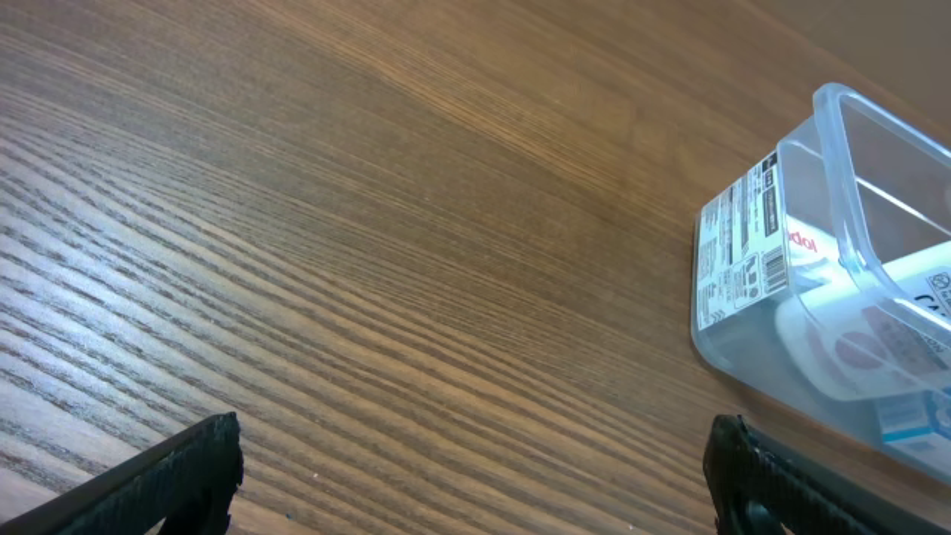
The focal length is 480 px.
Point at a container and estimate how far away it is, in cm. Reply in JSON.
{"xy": [820, 318], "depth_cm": 20.0}
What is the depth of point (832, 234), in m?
0.20
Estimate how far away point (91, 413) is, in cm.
15.2
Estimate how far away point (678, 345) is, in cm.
25.5
